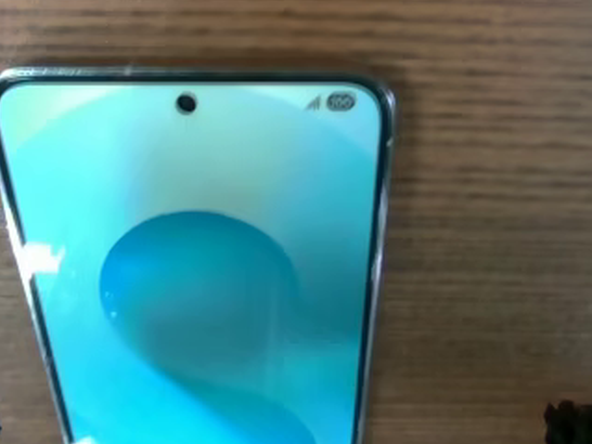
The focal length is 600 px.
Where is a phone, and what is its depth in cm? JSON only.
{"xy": [195, 181], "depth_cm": 11.0}
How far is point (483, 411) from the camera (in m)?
0.153
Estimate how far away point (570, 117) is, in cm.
11.6
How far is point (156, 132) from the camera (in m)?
0.105
